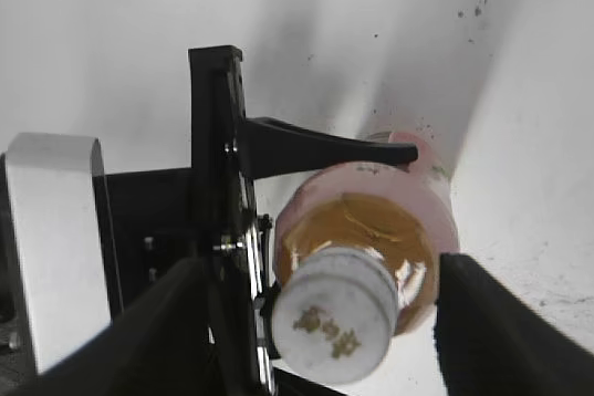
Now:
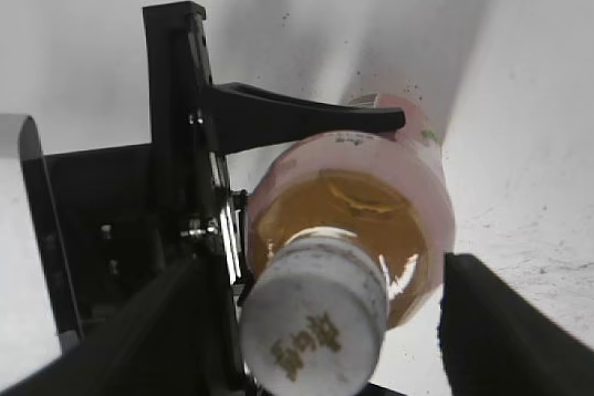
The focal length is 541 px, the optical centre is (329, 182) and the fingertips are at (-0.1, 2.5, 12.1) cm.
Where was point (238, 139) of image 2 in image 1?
[268, 166]
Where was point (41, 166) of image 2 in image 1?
[103, 182]
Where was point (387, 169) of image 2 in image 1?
[401, 195]
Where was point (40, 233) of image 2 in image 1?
[103, 239]
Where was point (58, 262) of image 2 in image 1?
[113, 265]
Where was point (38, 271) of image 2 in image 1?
[100, 271]
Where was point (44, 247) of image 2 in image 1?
[105, 251]
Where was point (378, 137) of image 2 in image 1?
[394, 168]
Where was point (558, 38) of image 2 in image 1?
[560, 86]
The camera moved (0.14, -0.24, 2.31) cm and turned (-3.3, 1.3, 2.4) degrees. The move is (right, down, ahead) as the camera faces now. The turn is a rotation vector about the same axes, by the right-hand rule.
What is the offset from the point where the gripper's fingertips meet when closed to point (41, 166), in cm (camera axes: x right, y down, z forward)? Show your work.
In image 1: (103, 182)
Lens distortion: small
Without the rotation = (103, 182) rotated by (3.3, -1.3, -2.4) degrees = (88, 160)
Shift in x = 88 - 41 = 47 px
Pixels from centre = 88 - 329 = -241 px
Depth = (focal length × move right - pixels from centre × move ahead) / shift = (541 × 0.14 - (-241) × 2.31) / 47 = (75.74 - (-556.71)) / 47 = 632.45 / 47 = 13.5 cm
Right of the camera = (x - centre x) × depth / focal length = (41 - 329) × 13.5 / 541 = -7.2 cm
Down from the camera = (y - centre y) × depth / focal length = (166 - 182) × 13.5 / 541 = -0.4 cm
Offset = (right, down, depth) - fingertips = (-7.2, -0.4, 13.5) - (-0.1, 2.5, 12.1) = (-7.1, -2.9, 1.4) cm
Would closing now pinch that exact spot? no
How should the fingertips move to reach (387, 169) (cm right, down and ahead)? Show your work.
In image 1: (401, 195)
Lens distortion: small
Without the rotation = (401, 195) rotated by (3.3, -1.3, -2.4) degrees = (388, 161)
Shift in y = 161 - 169 = -8 px, too small to triangulate
Depth ≈ 13.8 cm
Right of the camera = (x - centre x) × depth / focal length = (387 - 329) × 13.8 / 541 = 1.5 cm
Down from the camera = (y - centre y) × depth / focal length = (169 - 182) × 13.8 / 541 = -0.3 cm
Offset = (right, down, depth) - fingertips = (1.5, -0.3, 13.8) - (-0.1, 2.5, 12.1) = (1.6, -2.8, 1.7) cm
Would closing now pinch that exact spot? no
